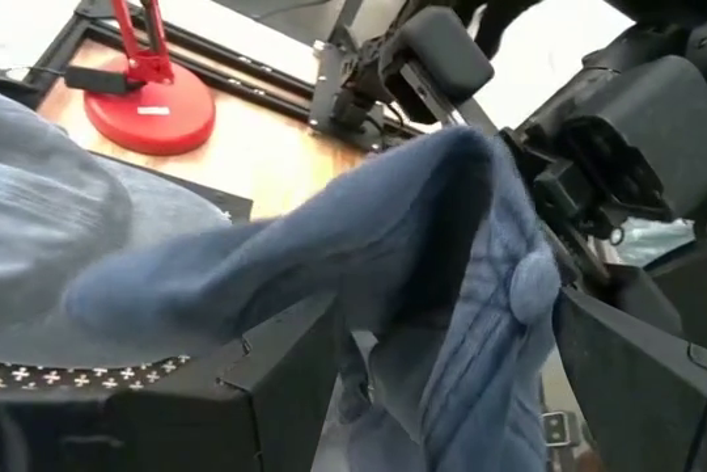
Input: How far must the arm move sideways so the gripper is aligned with the hat @ (83, 209)?
1: 221 mm left
2: 221 mm right
Output: 1
Input: What advance is still needed to bring the fingertips level with the hat @ (83, 209)?
1: 160 mm
2: 82 mm
3: 42 mm
4: 315 mm
Output: 1
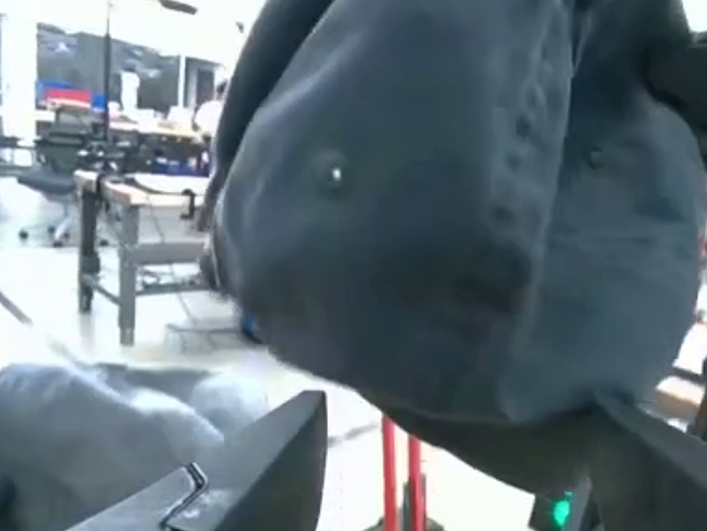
Input: How far must the arm move sideways so the gripper is aligned with the grey cloth @ (82, 432)?
1: 172 mm right
2: 172 mm left
Output: 2
Input: What advance is still needed to bring the fingertips level with the grey cloth @ (82, 432)?
1: 164 mm
2: 91 mm
Output: 1
